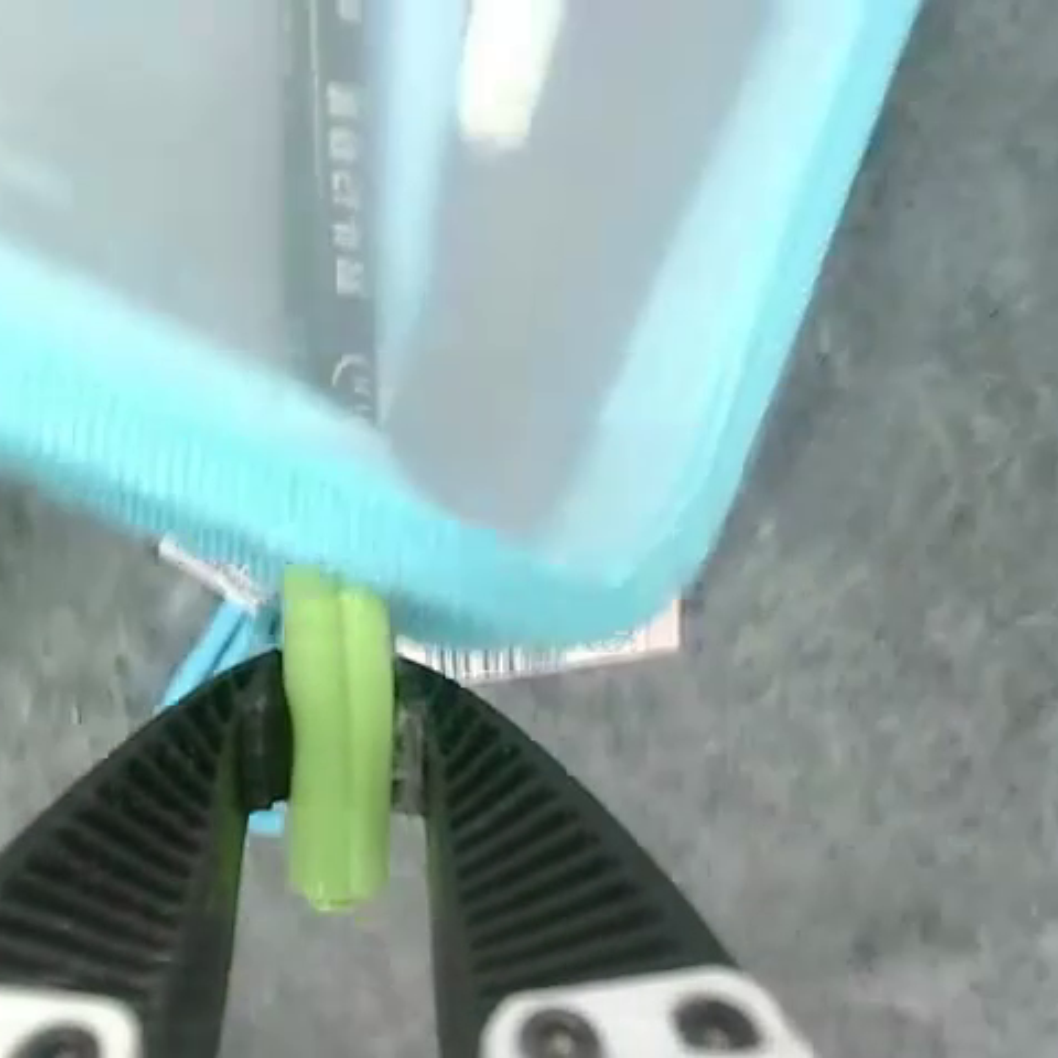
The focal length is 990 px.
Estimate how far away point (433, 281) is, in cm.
19.3
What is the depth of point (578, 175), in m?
0.189
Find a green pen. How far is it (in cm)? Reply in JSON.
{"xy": [336, 818], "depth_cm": 12.2}
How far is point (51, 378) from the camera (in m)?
0.107
